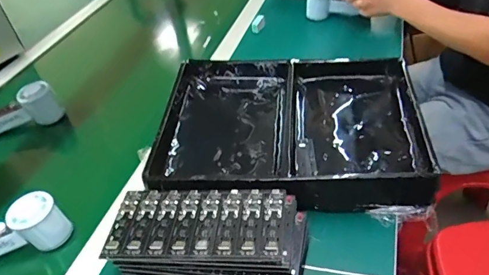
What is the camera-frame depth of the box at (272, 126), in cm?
61.3
